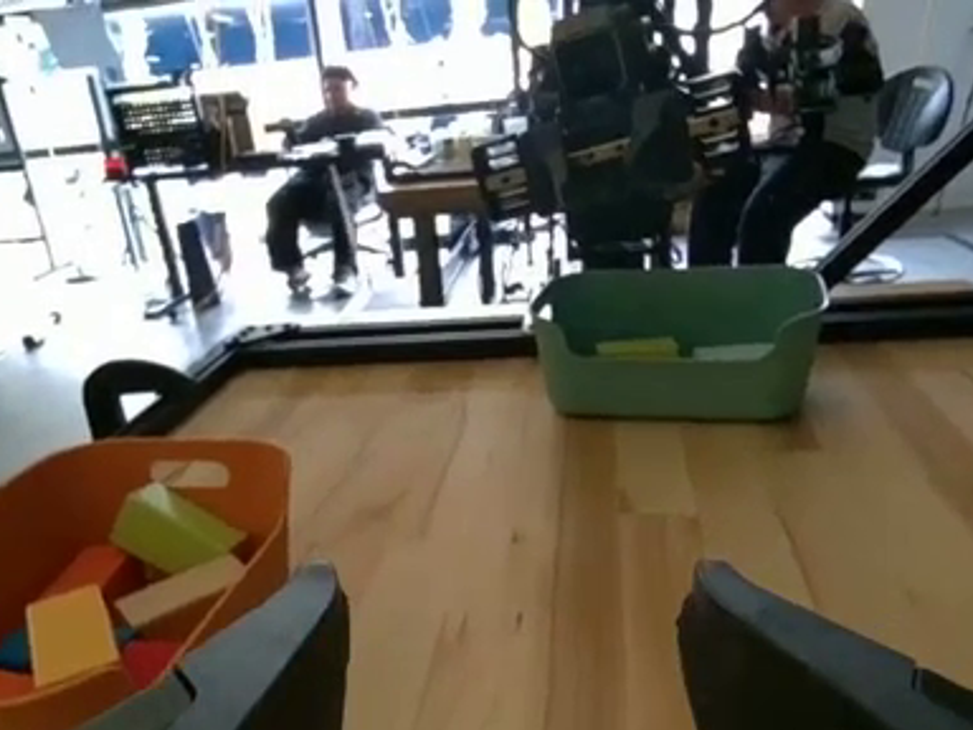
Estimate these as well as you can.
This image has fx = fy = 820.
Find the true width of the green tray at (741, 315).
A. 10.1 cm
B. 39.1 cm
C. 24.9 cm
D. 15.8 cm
D

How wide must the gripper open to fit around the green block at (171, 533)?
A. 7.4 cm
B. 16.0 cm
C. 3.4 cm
C

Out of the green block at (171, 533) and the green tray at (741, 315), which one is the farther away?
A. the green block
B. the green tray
B

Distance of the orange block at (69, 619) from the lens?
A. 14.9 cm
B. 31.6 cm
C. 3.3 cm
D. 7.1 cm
B

